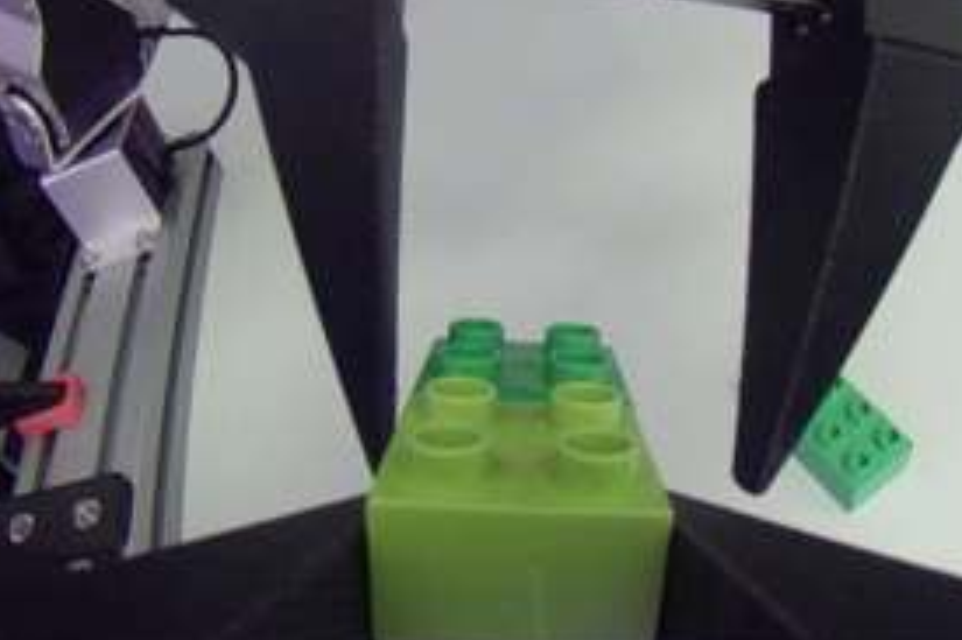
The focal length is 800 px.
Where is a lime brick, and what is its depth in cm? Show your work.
Position in the image: (522, 512)
Edge pixels: (376, 481), (663, 494)
Size in the image = √((663 − 376)² + (494 − 481)²) = 287 px
True size ≈ 3.2 cm
Depth = focal length × true size / size in the image = 800 × 3.2 / 287 = 8.9 cm
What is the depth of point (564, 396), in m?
0.110
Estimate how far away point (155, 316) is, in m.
0.382
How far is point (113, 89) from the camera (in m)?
0.397
